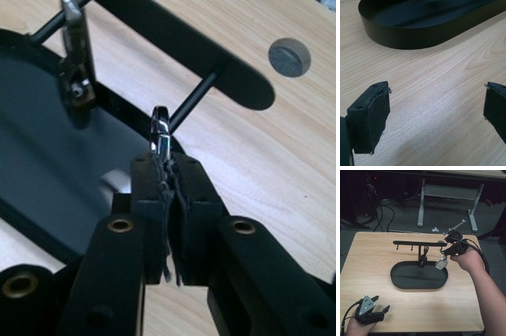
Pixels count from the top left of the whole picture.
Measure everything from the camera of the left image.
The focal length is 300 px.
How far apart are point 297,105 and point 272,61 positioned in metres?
0.059

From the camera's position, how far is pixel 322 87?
358mm

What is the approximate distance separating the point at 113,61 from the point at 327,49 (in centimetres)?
24.5

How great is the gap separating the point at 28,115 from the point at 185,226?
0.888 feet

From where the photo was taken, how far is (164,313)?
0.934 ft

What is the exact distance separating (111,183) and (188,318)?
0.481 ft

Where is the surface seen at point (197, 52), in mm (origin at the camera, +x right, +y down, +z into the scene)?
(12, -47, 127)

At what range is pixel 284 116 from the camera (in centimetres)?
34.4

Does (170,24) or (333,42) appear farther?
(333,42)

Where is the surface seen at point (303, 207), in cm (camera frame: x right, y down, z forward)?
(13.7, 4.1, 32.6)

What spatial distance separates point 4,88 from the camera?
0.982ft

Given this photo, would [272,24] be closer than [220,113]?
No

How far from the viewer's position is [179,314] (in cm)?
28.7

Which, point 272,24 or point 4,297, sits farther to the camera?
point 272,24

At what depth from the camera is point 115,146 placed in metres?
0.305

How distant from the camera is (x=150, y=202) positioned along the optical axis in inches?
3.18

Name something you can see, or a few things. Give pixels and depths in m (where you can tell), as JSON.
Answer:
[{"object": "pegs", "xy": [196, 95], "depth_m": 0.114}, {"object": "metal clip", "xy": [160, 132]}]

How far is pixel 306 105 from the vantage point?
0.350 m
